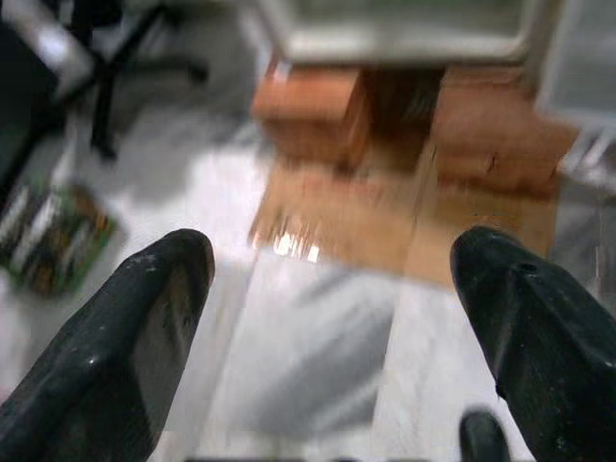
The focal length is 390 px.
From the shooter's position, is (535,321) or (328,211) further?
(328,211)

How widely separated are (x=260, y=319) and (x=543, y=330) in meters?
0.756

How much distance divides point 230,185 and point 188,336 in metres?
0.884

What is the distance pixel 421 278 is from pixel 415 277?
1.0 cm

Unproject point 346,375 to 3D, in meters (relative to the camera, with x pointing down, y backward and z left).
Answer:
(0.254, -0.702, -0.063)

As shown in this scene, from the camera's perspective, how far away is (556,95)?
445 mm

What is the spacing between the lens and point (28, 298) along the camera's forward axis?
1027mm

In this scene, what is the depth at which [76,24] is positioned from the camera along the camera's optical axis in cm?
78.3

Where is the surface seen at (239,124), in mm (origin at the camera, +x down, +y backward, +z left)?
(-282, -1015, 185)

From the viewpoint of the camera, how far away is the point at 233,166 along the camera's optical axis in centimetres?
96.5

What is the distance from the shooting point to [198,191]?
38.25 inches

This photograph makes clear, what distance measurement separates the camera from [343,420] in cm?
67.5

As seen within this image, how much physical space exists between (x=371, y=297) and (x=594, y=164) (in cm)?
46.8

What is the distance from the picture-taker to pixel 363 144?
0.826m

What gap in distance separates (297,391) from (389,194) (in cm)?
42.0

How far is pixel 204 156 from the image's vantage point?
1011 mm

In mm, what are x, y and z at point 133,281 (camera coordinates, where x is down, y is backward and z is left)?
(8, -69, 31)

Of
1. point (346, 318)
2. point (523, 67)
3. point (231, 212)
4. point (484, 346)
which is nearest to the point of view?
point (484, 346)

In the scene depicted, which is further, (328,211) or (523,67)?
(328,211)

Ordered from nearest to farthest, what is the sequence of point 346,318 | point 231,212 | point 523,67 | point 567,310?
point 567,310
point 523,67
point 346,318
point 231,212

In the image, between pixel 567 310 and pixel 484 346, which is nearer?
pixel 567 310

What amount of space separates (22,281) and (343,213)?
0.735m

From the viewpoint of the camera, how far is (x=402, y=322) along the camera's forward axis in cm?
70.6
